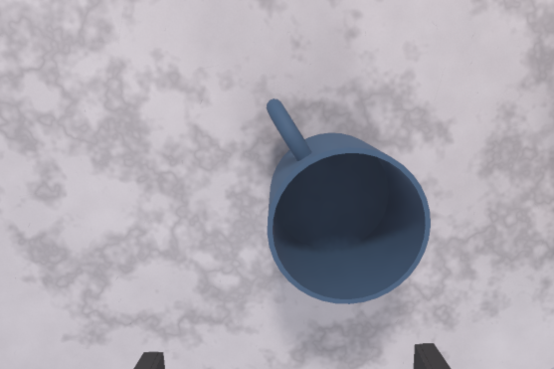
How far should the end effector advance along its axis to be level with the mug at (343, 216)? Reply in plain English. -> The approach depth from the fingertips to the mug at (343, 216) is about 15.0 cm.
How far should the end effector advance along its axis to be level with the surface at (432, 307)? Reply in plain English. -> The approach depth from the fingertips to the surface at (432, 307) is about 15.4 cm.
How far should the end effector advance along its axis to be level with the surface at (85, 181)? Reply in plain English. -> The approach depth from the fingertips to the surface at (85, 181) is about 15.1 cm.
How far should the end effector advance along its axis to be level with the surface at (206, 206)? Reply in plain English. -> The approach depth from the fingertips to the surface at (206, 206) is about 15.2 cm.
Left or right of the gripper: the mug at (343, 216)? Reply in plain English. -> The side of the gripper that the mug at (343, 216) is on is the right.
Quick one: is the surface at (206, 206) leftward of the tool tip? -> yes
